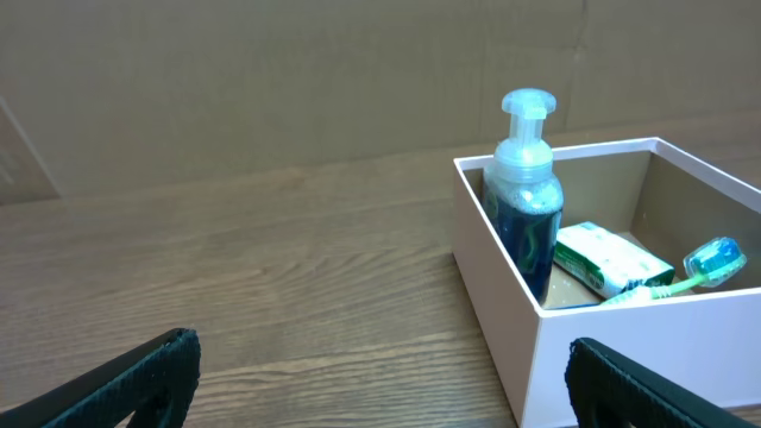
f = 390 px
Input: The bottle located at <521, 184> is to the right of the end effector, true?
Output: Yes.
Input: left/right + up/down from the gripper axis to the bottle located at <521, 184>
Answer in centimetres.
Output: It's 10.1 cm right and 3.1 cm down.
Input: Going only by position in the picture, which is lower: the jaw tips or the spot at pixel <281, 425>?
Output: In the picture, the spot at pixel <281, 425> appears lower than the jaw tips.
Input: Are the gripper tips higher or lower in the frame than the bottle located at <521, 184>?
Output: In the frame, the gripper tips appear lower than the bottle located at <521, 184>.
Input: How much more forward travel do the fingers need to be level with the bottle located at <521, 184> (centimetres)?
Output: Something like 19.0 cm.
